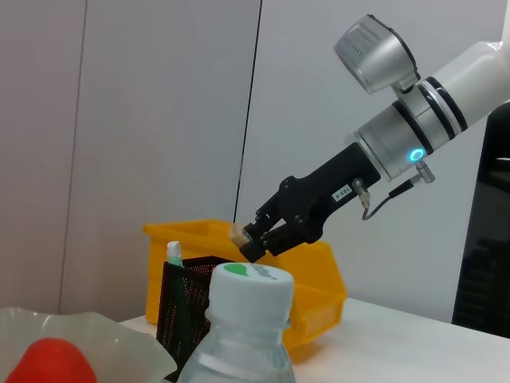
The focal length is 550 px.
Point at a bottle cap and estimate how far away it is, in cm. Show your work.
Pixel: (250, 294)
Opposite edges: (210, 291), (292, 299)
Span in the image = √((292 - 210)² + (299 - 291)²) = 82 px
Real span ≈ 3.1 cm
Depth = focal length × real span / span in the image = 550 × 3.1 / 82 = 20.8 cm
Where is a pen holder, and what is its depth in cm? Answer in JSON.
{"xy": [184, 325], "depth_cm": 50.0}
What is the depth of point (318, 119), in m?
0.93
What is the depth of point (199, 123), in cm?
83.3
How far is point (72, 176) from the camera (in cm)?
62.2
